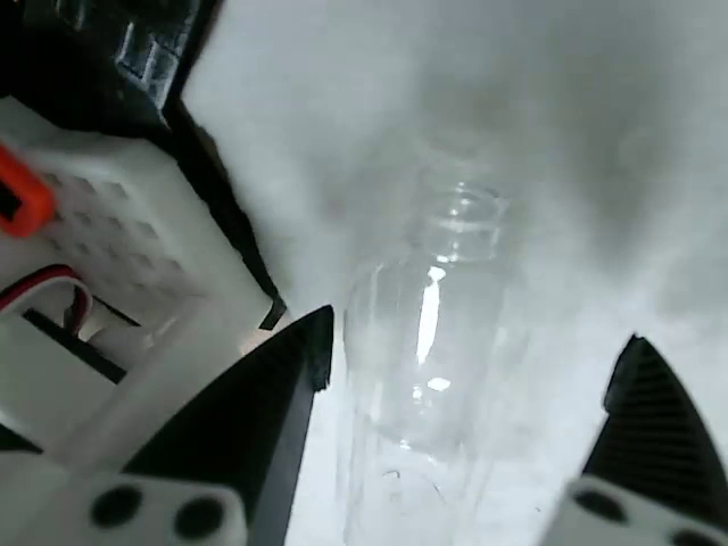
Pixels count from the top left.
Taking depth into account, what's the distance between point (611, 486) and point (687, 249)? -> They're about 2.9 inches apart.
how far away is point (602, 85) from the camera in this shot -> About 4.4 inches from the camera.
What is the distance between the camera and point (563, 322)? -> I'd say 5.9 inches.
